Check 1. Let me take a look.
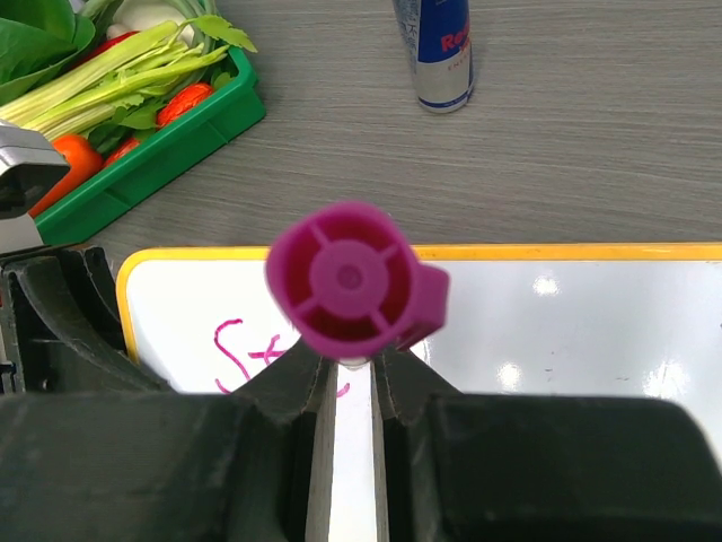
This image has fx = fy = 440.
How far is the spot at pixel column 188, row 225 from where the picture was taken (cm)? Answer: around 44 centimeters
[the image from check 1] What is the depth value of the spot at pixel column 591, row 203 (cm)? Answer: around 33 centimeters
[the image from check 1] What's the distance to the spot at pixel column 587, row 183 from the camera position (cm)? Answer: around 34 centimeters
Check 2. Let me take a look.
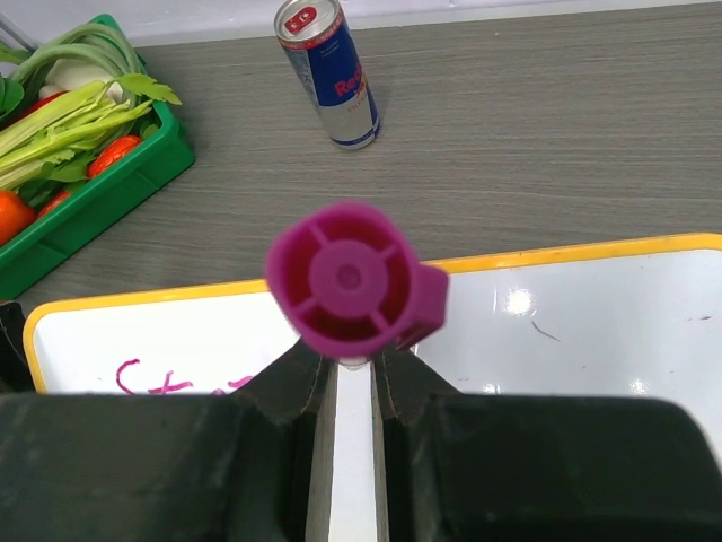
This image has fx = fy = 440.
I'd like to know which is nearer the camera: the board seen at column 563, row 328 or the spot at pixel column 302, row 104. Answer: the board seen at column 563, row 328
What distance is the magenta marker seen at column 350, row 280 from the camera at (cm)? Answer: around 7 centimeters
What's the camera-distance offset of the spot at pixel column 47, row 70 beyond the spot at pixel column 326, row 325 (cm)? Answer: around 41 centimeters
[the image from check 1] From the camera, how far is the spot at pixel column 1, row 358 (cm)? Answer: around 20 centimeters
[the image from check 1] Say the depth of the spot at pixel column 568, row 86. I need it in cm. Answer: around 37 centimeters
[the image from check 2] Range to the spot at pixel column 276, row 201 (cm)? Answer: around 43 centimeters
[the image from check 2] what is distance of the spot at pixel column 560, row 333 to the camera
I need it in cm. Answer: around 17 centimeters
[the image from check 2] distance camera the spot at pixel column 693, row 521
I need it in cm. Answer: around 3 centimeters
